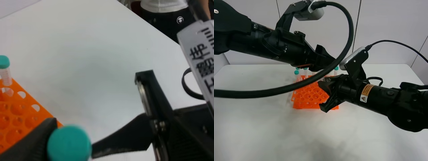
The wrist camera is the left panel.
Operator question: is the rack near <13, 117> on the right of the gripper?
no
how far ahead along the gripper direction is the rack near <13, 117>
Estimated 17.7 cm.
